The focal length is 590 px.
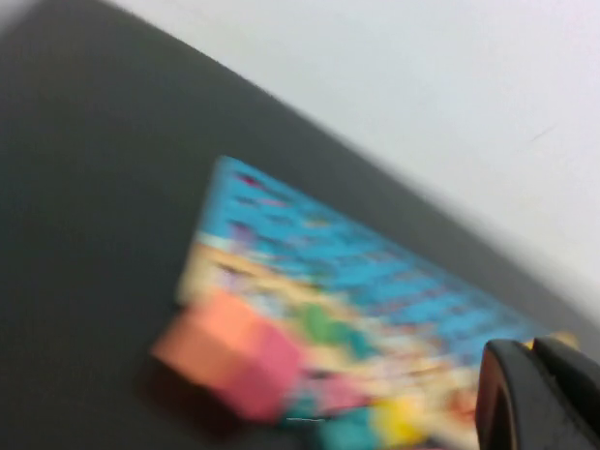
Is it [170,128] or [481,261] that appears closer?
[170,128]

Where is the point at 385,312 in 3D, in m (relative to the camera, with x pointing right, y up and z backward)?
(0.072, -0.073, -0.491)

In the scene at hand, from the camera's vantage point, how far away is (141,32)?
0.60 meters

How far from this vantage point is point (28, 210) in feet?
1.14

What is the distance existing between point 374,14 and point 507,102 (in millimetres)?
193

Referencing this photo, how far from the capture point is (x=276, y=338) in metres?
0.35

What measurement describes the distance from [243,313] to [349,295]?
15.0 centimetres

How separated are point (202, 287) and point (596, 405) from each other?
0.32m

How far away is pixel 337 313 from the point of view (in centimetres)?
45.0

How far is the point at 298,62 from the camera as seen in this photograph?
65.7 centimetres

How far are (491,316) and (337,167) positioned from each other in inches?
8.86

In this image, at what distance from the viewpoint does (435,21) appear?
25.09 inches

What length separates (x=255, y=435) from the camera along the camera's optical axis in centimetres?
32.7

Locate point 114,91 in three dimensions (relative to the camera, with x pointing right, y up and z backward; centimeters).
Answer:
(-15.4, 11.1, -49.6)

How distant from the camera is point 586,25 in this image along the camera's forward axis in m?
0.64

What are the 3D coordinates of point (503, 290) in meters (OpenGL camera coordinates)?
(0.233, -0.076, -0.675)

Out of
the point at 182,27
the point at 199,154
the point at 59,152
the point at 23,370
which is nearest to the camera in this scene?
the point at 23,370

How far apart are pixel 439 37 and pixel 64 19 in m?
0.38

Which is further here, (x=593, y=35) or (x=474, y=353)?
(x=593, y=35)

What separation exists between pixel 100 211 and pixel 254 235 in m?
0.12

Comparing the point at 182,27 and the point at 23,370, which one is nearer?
the point at 23,370

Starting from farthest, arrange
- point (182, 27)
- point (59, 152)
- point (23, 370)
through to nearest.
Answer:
point (182, 27), point (59, 152), point (23, 370)

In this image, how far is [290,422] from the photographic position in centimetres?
34.5
